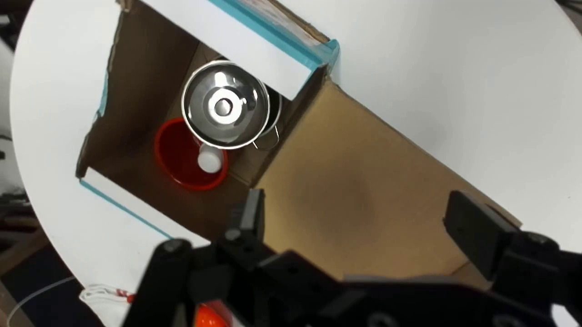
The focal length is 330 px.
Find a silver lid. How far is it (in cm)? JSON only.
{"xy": [223, 106], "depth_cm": 35.9}
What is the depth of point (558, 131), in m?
0.382
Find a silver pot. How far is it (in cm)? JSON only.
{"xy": [275, 111], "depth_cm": 37.5}
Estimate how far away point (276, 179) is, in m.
0.263
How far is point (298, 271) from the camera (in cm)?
9.0
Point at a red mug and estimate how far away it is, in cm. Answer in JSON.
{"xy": [170, 150], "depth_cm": 40.7}
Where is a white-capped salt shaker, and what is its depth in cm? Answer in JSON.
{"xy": [210, 160], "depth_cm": 39.7}
